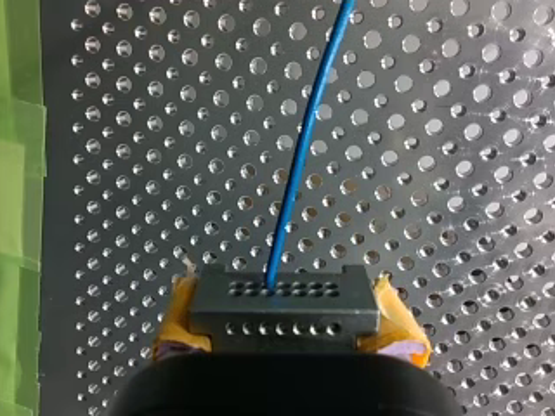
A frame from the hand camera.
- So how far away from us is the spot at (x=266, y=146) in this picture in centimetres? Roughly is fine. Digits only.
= 31
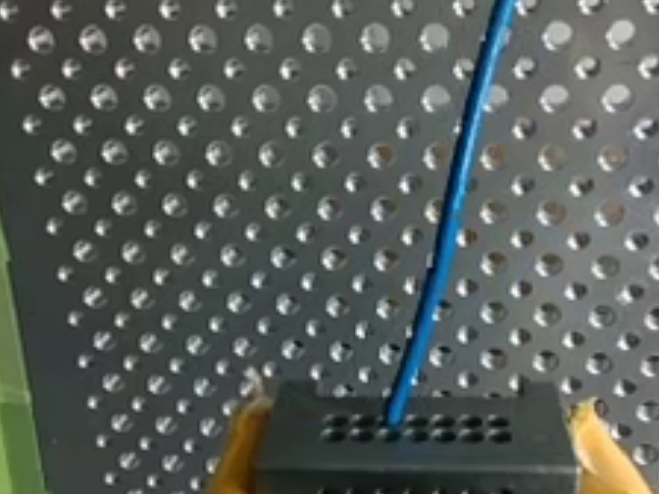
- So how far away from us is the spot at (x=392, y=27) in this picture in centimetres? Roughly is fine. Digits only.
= 30
